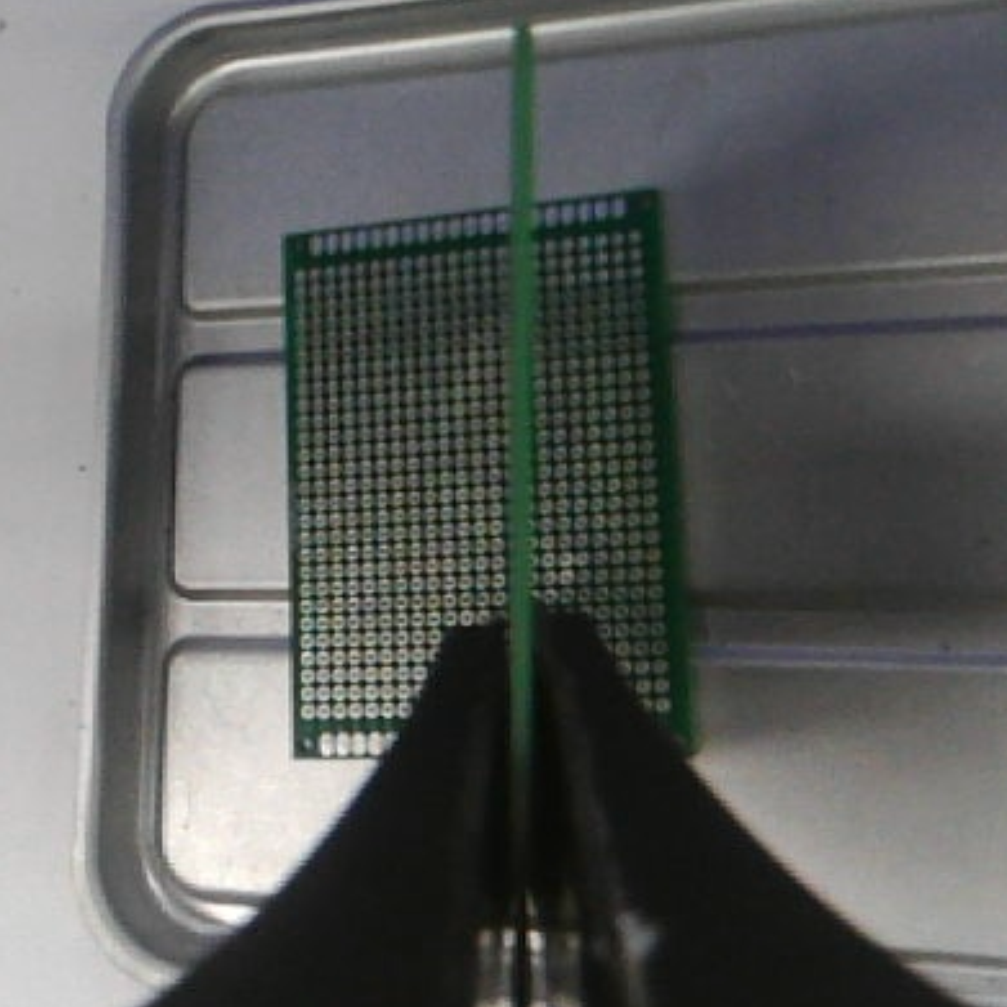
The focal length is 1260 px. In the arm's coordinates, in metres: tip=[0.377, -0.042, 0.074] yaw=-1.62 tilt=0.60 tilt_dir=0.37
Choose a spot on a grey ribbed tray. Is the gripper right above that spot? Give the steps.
Grey ribbed tray: at (132, 557)
Where the gripper would land: (652, 675)
Gap right in the image ≈ -0.082 m
Gap up in the image ≈ 0.019 m
Image right, in the arm's axes = (cos(yaw), sin(yaw)) = (cos(-1.62), sin(-1.62)) = (-0.049, -0.999)
Image up, in the arm's axes = (-sin(yaw), cos(yaw)) = (0.999, -0.049)
Move = gap right · image right + gap up · image up = -0.082 · (-0.049, -0.999) + 0.019 · (0.999, -0.049) = (0.023, 0.081) m
Target = tip + move = (0.377, -0.042) + (0.023, 0.081) = (0.400, 0.039) m
Length of the move = √(0.023² + 0.081²) = 0.084 m
Lined up (within 0.02 m)? 0.084 ≥ 0.02, so no
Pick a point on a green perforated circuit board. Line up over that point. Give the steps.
Green perforated circuit board: at (596, 400)
Where the gripper would land: (652, 675)
Gap right in the image ≈ -0.006 m
Gap up in the image ≈ 0.039 m
Image right, in the arm's axes = (cos(yaw), sin(yaw)) = (cos(-1.62), sin(-1.62)) = (-0.049, -0.999)
Image up, in the arm's axes = (-sin(yaw), cos(yaw)) = (0.999, -0.049)
Move = gap right · image right + gap up · image up = -0.006 · (-0.049, -0.999) + 0.039 · (0.999, -0.049) = (0.039, 0.004) m
Target = tip + move = (0.377, -0.042) + (0.039, 0.004) = (0.416, -0.038) m
Length of the move = √(0.039² + 0.004²) = 0.039 m
Already lined up (within 0.02 m)? 0.039 ≥ 0.02, so no
